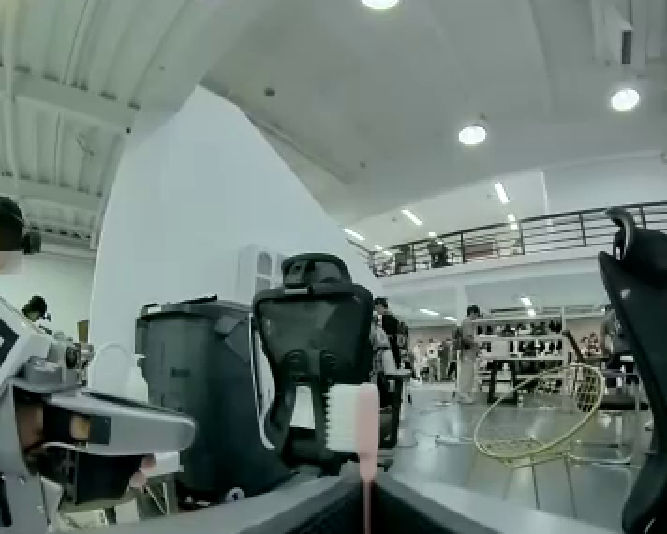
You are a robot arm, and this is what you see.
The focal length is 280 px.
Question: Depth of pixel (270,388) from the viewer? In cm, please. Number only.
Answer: 145.0

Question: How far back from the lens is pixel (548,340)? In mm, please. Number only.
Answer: 3935

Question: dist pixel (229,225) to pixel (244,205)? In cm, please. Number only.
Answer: 30.2

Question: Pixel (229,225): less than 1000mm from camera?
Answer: Nope.

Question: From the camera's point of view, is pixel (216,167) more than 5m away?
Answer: Nope.

